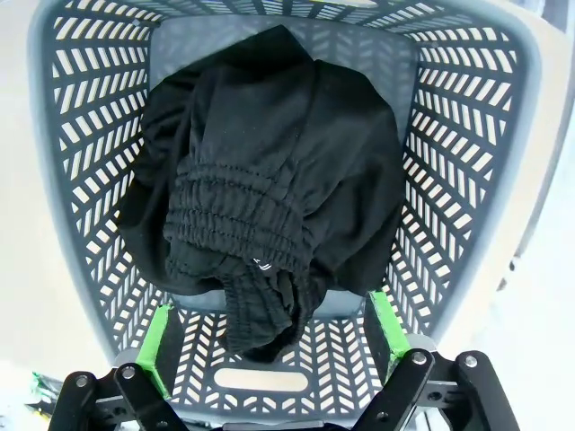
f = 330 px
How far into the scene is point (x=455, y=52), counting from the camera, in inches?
roughly 6.1 inches

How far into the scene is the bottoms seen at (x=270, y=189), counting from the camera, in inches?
roughly 6.2 inches

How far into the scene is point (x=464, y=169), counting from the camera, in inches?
roughly 6.3 inches

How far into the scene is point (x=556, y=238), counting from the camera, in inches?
roughly 43.1 inches

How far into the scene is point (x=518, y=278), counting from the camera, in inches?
roughly 51.0 inches

